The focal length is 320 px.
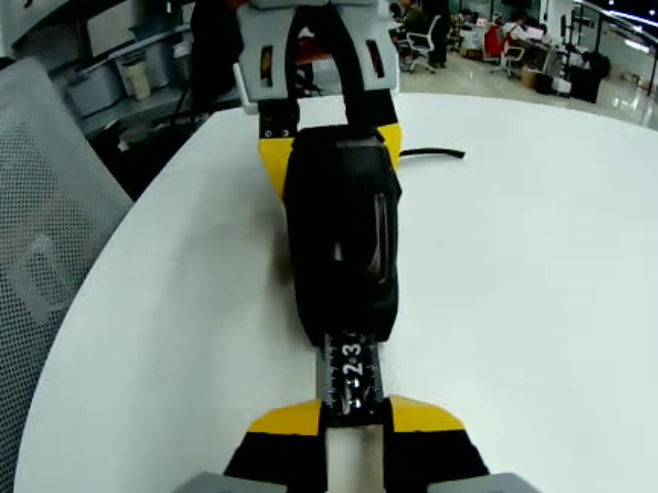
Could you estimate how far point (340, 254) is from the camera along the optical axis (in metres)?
0.129

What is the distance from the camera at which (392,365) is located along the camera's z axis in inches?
5.60

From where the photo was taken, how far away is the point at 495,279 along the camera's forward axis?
6.88 inches

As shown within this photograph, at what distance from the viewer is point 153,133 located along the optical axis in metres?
1.336

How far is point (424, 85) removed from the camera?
3.079m

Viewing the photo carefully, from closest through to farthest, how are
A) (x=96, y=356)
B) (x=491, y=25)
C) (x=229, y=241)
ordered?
(x=96, y=356) < (x=229, y=241) < (x=491, y=25)

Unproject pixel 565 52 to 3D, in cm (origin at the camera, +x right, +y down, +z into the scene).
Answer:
(316.1, -272.0, 291.7)

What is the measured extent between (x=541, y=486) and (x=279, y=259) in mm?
192

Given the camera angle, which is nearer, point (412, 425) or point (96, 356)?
point (412, 425)

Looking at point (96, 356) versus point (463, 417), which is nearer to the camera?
point (463, 417)

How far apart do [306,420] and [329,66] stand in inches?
40.96

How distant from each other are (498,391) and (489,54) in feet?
17.061

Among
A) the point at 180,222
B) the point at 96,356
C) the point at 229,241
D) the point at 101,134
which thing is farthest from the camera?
the point at 101,134

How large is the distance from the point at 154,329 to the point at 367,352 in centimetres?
12.6

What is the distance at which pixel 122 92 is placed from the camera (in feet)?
3.888

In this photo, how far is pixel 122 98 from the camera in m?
1.199

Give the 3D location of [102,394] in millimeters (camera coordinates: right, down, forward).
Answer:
(-129, 81, 134)

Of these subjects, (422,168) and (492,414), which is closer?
(492,414)

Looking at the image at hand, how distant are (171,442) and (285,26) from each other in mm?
221

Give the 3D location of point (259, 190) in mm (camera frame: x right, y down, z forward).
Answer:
(-60, -48, 271)

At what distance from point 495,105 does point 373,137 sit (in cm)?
43.0

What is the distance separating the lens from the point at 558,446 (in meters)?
0.095

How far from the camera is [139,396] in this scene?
13.5 cm
